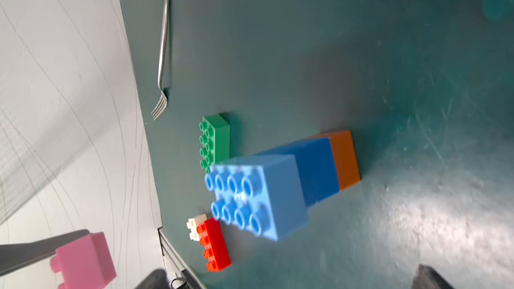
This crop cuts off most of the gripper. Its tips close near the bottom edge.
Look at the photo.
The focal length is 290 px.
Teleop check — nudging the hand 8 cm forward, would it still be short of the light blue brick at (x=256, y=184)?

no

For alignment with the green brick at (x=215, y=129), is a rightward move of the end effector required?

no

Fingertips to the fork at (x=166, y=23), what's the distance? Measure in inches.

17.0 in

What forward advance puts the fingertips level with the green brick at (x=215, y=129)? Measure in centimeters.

22.0 cm

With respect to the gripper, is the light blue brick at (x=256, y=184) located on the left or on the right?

left

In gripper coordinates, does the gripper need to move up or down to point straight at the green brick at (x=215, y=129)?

down

